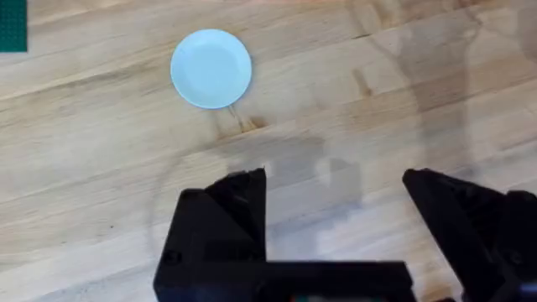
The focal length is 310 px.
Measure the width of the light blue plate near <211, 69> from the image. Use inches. Around 4.5 inches across.
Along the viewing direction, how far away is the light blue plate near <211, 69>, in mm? 440 millimeters, roughly.
